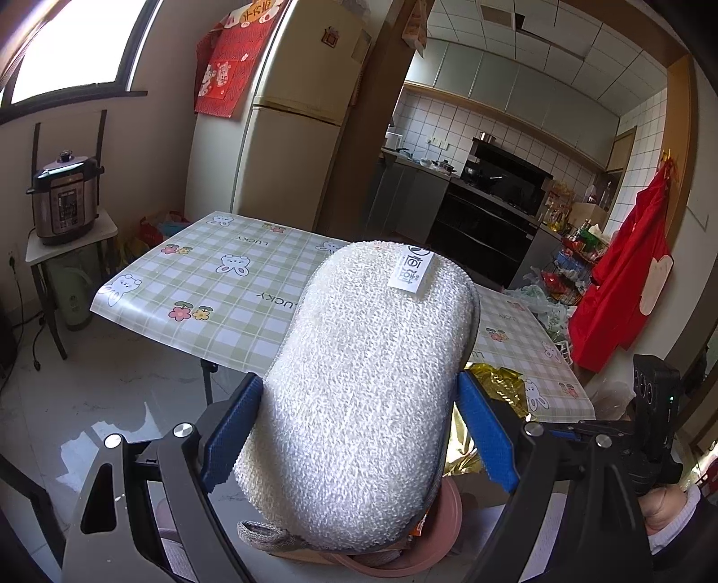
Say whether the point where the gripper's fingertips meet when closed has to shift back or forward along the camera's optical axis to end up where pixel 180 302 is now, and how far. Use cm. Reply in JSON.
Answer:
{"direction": "forward", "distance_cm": 30.0}

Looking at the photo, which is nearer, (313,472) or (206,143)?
(313,472)

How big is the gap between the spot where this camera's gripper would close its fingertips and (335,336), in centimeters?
2.4

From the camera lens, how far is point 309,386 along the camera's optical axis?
0.104 meters

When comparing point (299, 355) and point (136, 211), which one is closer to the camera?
point (299, 355)

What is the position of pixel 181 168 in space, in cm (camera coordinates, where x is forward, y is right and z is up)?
(108.6, -89.8, 66.1)

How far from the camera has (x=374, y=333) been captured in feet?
0.383

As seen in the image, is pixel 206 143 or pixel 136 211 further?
pixel 136 211

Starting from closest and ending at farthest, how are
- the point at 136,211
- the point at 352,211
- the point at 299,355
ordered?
the point at 299,355 < the point at 136,211 < the point at 352,211

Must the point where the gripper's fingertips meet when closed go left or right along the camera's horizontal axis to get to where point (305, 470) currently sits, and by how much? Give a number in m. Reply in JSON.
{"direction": "left", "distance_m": 0.018}

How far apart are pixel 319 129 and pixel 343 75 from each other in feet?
0.872

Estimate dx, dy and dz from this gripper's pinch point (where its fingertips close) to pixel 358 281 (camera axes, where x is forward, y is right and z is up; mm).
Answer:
(4, 1, 43)

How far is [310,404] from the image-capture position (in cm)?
9.9

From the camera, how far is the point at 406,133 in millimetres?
2695

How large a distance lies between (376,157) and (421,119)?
1817 millimetres

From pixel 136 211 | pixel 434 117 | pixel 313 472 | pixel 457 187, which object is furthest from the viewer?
pixel 434 117

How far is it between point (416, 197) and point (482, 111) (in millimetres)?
1238

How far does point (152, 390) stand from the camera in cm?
69.6

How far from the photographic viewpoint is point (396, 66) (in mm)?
997

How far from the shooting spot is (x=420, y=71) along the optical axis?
81.41 inches

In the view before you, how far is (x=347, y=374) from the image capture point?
0.349ft

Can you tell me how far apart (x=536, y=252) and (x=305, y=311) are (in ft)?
8.163

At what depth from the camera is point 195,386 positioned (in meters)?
0.786

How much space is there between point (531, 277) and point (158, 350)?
2288mm

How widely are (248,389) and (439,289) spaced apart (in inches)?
3.77

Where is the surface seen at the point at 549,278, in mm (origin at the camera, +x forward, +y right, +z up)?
(1657, 1400, 146)

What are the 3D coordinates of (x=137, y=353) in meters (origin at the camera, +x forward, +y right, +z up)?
(0.777, -0.819, -0.205)
